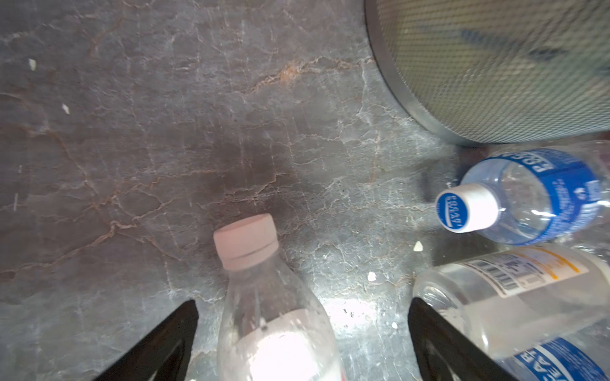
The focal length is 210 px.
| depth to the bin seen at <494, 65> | 0.115m |
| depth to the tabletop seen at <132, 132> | 0.139m |
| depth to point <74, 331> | 0.129m |
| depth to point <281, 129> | 0.160m |
